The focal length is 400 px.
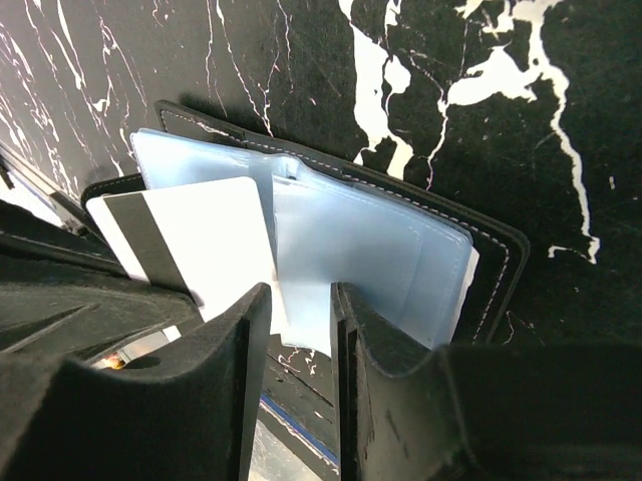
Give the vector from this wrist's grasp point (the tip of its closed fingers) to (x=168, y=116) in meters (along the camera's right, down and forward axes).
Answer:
(-0.063, -0.076, 0.033)

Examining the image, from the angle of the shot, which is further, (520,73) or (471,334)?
(471,334)

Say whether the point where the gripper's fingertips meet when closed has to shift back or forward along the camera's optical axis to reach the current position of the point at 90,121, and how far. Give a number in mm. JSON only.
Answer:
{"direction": "forward", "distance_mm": 102}

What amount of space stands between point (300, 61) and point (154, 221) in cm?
7.0

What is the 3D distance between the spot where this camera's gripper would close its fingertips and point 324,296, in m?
0.013

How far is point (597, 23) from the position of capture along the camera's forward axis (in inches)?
2.72

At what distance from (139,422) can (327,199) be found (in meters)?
0.095

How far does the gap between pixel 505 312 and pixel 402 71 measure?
7.2cm

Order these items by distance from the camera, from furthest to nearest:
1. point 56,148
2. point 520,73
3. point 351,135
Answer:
point 56,148 → point 351,135 → point 520,73

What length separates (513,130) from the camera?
3.44 inches

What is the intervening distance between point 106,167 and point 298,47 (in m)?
0.216

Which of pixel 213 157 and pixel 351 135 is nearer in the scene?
pixel 351 135

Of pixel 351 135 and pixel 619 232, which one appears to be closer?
pixel 619 232

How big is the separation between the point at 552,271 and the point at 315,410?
7.79 inches

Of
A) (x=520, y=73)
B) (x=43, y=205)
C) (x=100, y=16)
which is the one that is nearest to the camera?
(x=520, y=73)

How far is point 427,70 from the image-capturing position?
9.3 cm

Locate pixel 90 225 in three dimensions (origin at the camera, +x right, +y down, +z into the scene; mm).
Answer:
(-230, -18, 390)

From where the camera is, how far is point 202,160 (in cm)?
14.5

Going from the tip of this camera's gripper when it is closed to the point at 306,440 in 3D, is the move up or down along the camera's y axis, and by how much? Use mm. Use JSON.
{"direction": "down", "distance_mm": 128}

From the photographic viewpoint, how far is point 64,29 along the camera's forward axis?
0.208 metres

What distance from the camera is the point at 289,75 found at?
0.122 metres

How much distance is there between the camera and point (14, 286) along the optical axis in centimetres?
12.5

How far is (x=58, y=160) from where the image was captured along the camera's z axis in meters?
0.353

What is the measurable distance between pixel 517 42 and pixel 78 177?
360mm

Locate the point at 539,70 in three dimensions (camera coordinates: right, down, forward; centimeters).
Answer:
(4.4, -3.5, 7.8)

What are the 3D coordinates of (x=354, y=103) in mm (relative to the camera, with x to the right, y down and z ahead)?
(9, -40, 112)

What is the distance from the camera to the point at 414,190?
112 millimetres
